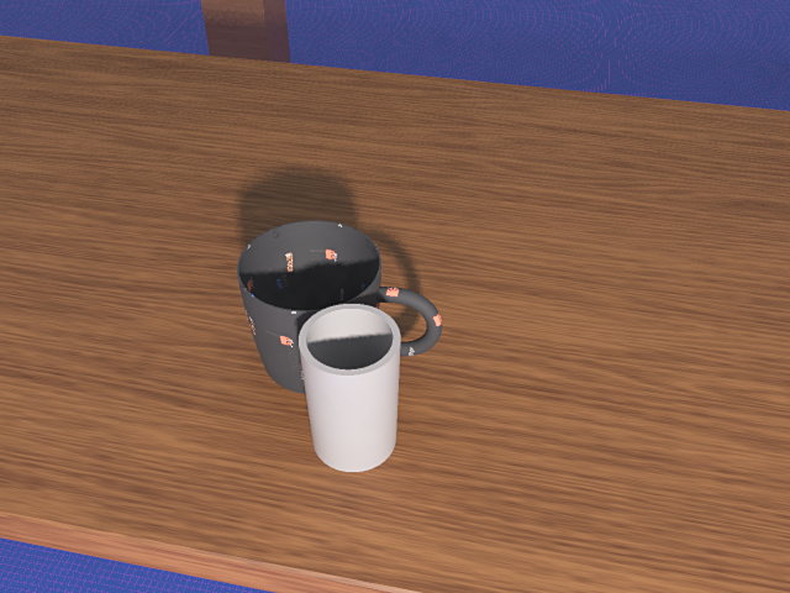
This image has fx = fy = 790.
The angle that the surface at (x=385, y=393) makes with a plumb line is 2°.
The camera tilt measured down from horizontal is 42°.
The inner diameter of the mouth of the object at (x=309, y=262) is 88 millimetres.
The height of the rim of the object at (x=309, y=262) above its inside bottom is 76 millimetres.
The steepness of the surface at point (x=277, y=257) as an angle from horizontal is 87°.
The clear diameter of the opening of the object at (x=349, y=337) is 48 millimetres.
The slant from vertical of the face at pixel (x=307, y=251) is 4°.
